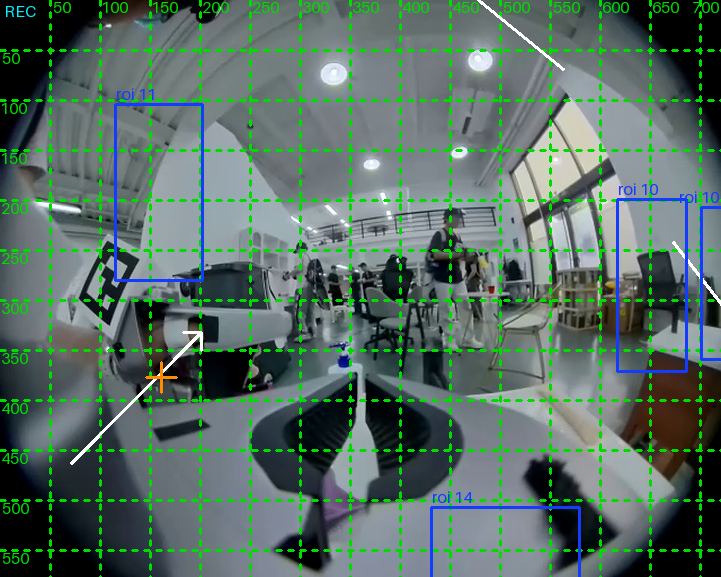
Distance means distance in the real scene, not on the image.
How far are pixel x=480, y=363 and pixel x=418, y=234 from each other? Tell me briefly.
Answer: My estimate is 4.96 metres.
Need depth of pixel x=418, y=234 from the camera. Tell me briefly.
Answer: Roughly 5.50 metres from the viewpoint.
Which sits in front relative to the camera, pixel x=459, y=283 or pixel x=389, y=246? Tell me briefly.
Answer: Pixel x=459, y=283 is the nearer one.
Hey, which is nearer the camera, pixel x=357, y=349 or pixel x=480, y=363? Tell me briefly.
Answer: That would be pixel x=480, y=363.
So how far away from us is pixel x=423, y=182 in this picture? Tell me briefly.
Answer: Roughly 5.58 metres.
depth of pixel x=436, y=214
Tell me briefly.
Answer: Its depth is about 5.60 metres.
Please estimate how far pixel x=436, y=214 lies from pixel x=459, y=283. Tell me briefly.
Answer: Straight line: 4.94 metres.
